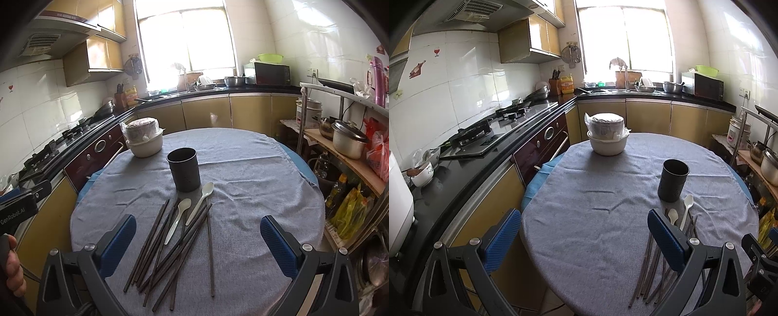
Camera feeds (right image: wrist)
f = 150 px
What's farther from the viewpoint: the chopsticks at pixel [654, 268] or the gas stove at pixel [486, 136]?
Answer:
gas stove
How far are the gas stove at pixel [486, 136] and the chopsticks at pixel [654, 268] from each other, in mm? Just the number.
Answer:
713
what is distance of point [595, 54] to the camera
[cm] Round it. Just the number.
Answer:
144
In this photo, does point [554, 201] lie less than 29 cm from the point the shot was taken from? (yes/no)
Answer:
no
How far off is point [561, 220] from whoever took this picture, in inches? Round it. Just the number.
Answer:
15
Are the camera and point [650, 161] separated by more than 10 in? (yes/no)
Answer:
yes
